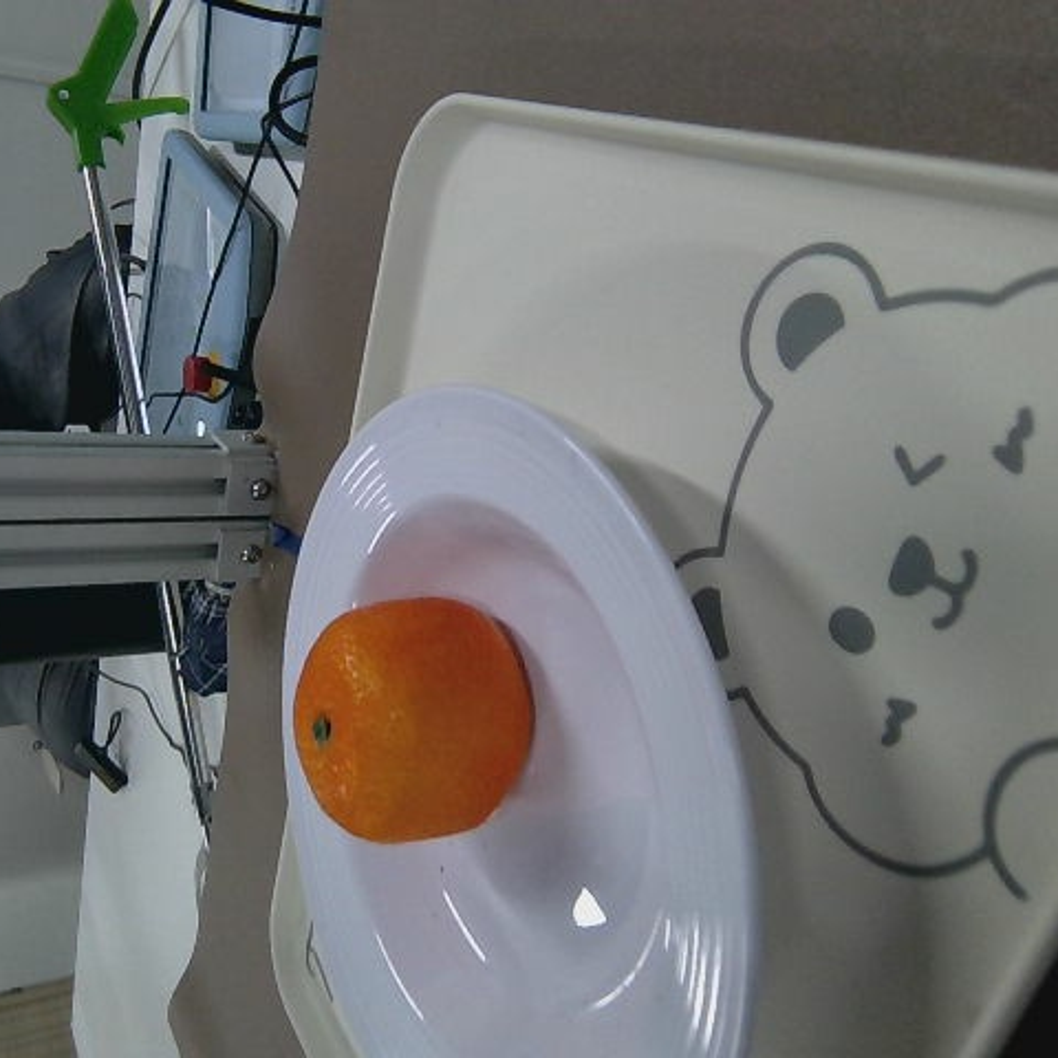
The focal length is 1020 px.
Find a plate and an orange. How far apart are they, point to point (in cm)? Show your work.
Plate: pixel (580, 926), depth ~ 27.3 cm
Orange: pixel (415, 710), depth ~ 27.1 cm
Difference in the image plane ~ 7.3 cm
Depth difference = 27.3 - 27.1 = 0.2 cm
Total distance = sqrt(difference in the image plane**2 + depth difference**2) = sqrt(7.3**2 + 0.2**2) = 7.3 cm
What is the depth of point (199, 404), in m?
0.799
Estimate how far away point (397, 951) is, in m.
0.320
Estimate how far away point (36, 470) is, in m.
0.415
